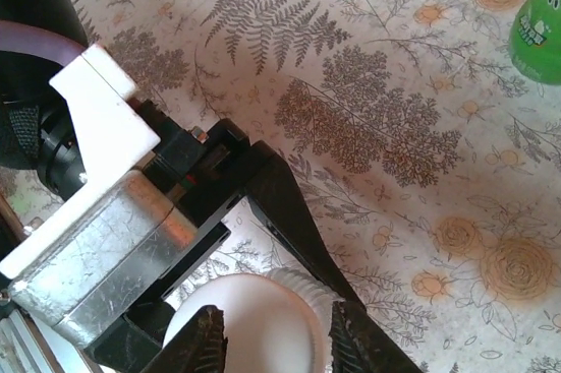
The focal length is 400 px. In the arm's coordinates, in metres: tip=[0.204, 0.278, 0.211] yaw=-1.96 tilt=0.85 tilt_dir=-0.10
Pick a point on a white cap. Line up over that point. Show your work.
White cap: at (262, 351)
Where the gripper would land: (280, 323)
Offset right in the picture ≈ -0.004 m
Offset up in the picture ≈ -0.007 m
Picture right, in the arm's axes = (cos(yaw), sin(yaw)) = (cos(-1.96), sin(-1.96)) = (-0.379, -0.925)
Picture up, in the arm's axes = (-sin(yaw), cos(yaw)) = (0.925, -0.379)
Move = offset right * picture right + offset up * picture up = -0.004 * (-0.379, -0.925) + (-0.007) * (0.925, -0.379) = (-0.005, 0.006) m
New position = tip + move = (0.204, 0.278) + (-0.005, 0.006) = (0.199, 0.284) m
Distance to move = sqrt((-0.005)^2 + 0.006^2) = 0.008 m
Lined up before moving (within 0.02 m)? 0.008 < 0.02, so yes
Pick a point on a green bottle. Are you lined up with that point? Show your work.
Green bottle: at (556, 14)
Where the gripper would land: (280, 323)
Offset right in the picture ≈ 0.129 m
Offset up in the picture ≈ 0.168 m
Picture right, in the arm's axes = (cos(yaw), sin(yaw)) = (cos(-1.96), sin(-1.96)) = (-0.379, -0.925)
Picture up, in the arm's axes = (-sin(yaw), cos(yaw)) = (0.925, -0.379)
Move = offset right * picture right + offset up * picture up = 0.129 * (-0.379, -0.925) + 0.168 * (0.925, -0.379) = (0.107, -0.183) m
New position = tip + move = (0.204, 0.278) + (0.107, -0.183) = (0.311, 0.095) m
Distance to move = sqrt(0.107^2 + (-0.183)^2) = 0.212 m
Lined up (within 0.02 m)? 0.212 >= 0.02, so no
